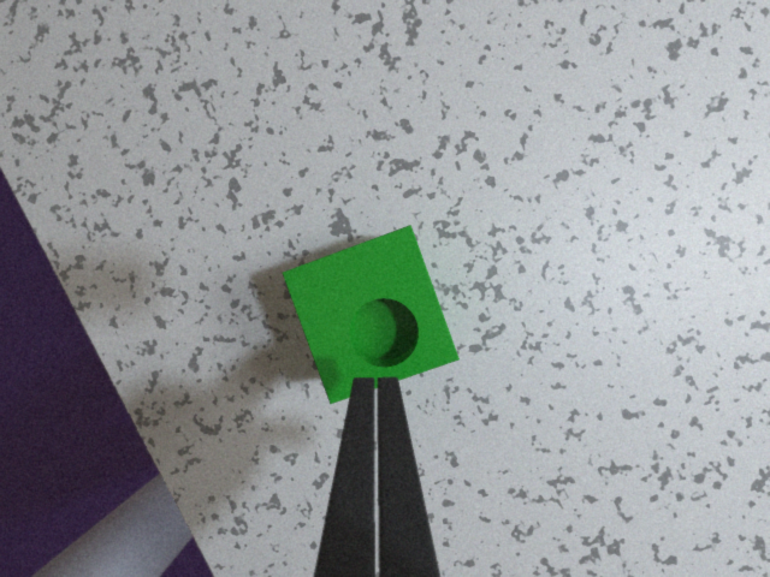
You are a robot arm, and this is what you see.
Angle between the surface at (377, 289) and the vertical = 90°
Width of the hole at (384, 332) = 0.030 m
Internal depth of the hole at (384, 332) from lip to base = 0.016 m
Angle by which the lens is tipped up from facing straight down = 4°
